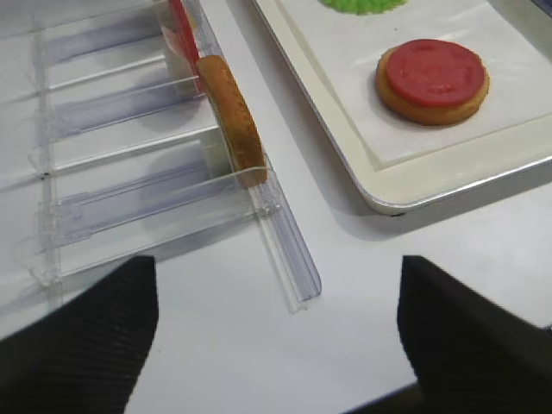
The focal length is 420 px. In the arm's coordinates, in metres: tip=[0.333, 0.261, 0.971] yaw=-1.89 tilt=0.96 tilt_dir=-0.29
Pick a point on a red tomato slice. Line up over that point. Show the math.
Red tomato slice: pixel (432, 72)
Going straight down, the gripper lands at: (288, 384)
Offset right in the picture ≈ 0.132 m
Offset up in the picture ≈ 0.246 m
Picture right, in the arm's axes = (cos(yaw), sin(yaw)) = (cos(-1.89), sin(-1.89)) = (-0.314, -0.949)
Picture up, in the arm's axes = (-sin(yaw), cos(yaw)) = (0.949, -0.314)
Move = offset right × picture right + offset up × picture up = 0.132 × (-0.314, -0.949) + 0.246 × (0.949, -0.314) = (0.192, -0.203) m
Goal = tip + move = (0.333, 0.261) + (0.192, -0.203) = (0.525, 0.058) m
Distance to move = √(0.192² + (-0.203)²) = 0.279 m
Lined up already (within 0.02 m)? 0.279 ≥ 0.02, so no
